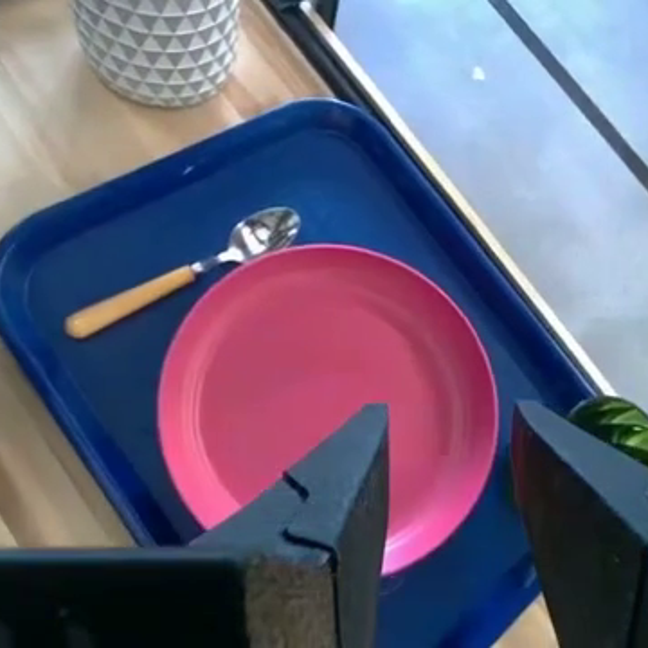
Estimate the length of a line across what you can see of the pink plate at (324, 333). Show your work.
Real size ≈ 25.0 cm
Edges: (166, 357), (495, 443)
Size in pixels = √((495 - 166)² + (443 - 357)²) = 340 px
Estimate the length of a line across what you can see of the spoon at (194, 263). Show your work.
Real size ≈ 19.2 cm
Edges: (66, 322), (297, 217)
Size in pixels = √((297 - 66)² + (322 - 217)²) = 254 px
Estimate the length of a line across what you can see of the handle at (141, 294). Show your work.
Real size ≈ 10.0 cm
Edges: (66, 332), (192, 269)
Size in pixels = √((192 - 66)² + (332 - 269)²) = 141 px
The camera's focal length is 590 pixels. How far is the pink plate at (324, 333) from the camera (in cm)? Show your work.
Depth = focal length · real size / size in pixels = 590 · 25.0 / 340 = 43.4 cm
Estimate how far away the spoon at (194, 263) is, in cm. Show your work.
Depth = focal length · real size / size in pixels = 590 · 19.2 / 254 = 44.6 cm
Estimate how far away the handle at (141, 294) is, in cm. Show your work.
Depth = focal length · real size / size in pixels = 590 · 10.0 / 141 = 41.8 cm
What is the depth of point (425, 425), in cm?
46.9
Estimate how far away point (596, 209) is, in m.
1.78
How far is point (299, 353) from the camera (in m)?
0.46
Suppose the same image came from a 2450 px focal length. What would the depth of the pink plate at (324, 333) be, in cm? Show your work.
Depth = focal length · real size / size in pixels = 2450 · 25.0 / 340 = 180.1 cm
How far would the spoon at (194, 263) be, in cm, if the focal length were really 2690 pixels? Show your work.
Depth = focal length · real size / size in pixels = 2690 · 19.2 / 254 = 203.3 cm
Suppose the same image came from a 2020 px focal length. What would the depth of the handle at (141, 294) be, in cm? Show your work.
Depth = focal length · real size / size in pixels = 2020 · 10.0 / 141 = 143.3 cm
